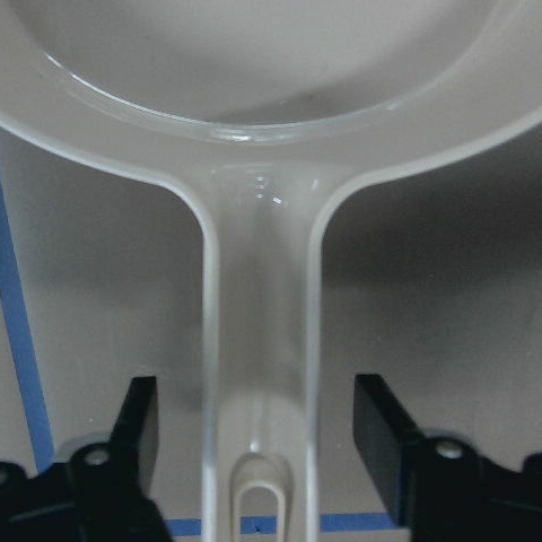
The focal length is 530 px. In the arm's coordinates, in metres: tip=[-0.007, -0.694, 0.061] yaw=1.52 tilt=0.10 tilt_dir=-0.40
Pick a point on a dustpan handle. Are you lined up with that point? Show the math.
Dustpan handle: at (260, 328)
Where the gripper would land: (256, 390)
Error right in the picture: about 0.001 m
Error up in the picture: about 0.018 m
Picture right, in the arm's axes = (cos(yaw), sin(yaw)) = (cos(1.52), sin(1.52)) = (0.051, 0.999)
Picture up, in the arm's axes = (-sin(yaw), cos(yaw)) = (-0.999, 0.051)
Move = error right * picture right + error up * picture up = 0.001 * (0.051, 0.999) + 0.018 * (-0.999, 0.051) = (-0.018, 0.002) m
Goal = tip + move = (-0.007, -0.694) + (-0.018, 0.002) = (-0.025, -0.692) m
Distance to move = sqrt((-0.018)^2 + 0.002^2) = 0.018 m
Lined up (within 0.02 m)? 0.018 < 0.02, so yes
